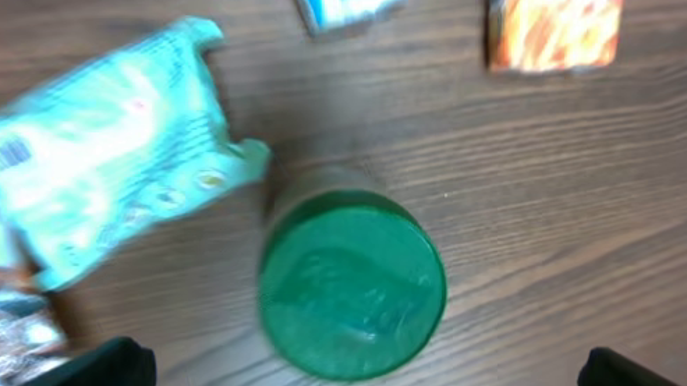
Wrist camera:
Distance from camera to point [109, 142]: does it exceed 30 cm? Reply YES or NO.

NO

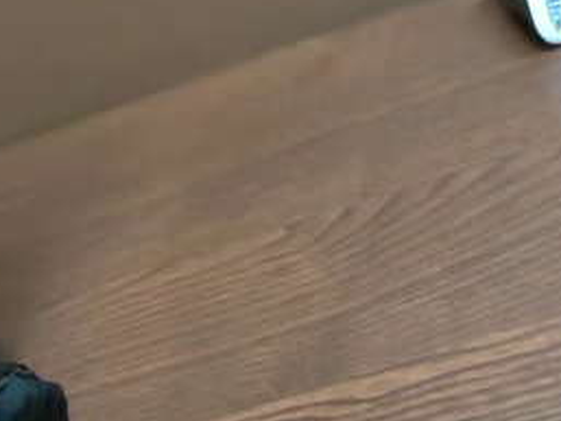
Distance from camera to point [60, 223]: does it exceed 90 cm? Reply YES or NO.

NO

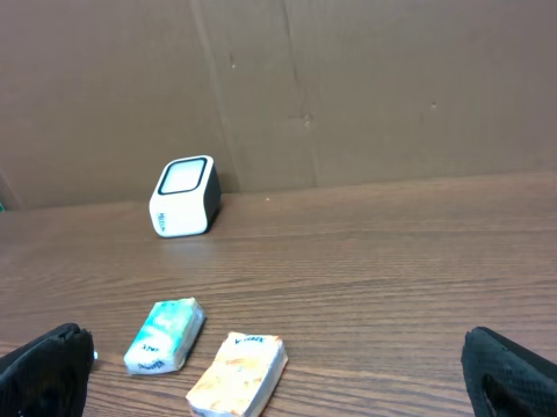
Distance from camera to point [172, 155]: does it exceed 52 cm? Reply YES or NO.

YES

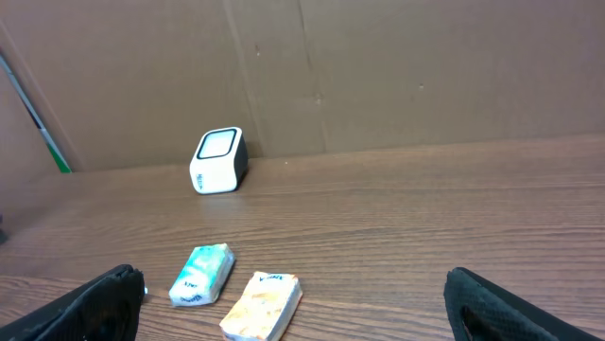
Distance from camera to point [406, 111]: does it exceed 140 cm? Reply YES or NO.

NO

